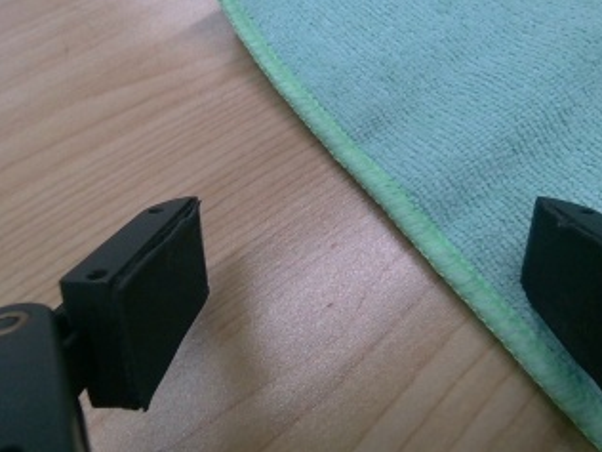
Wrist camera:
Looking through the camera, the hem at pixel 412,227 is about 4.3 in away.
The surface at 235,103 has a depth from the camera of 5.3 in.
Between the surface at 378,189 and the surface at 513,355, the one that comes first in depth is the surface at 513,355.
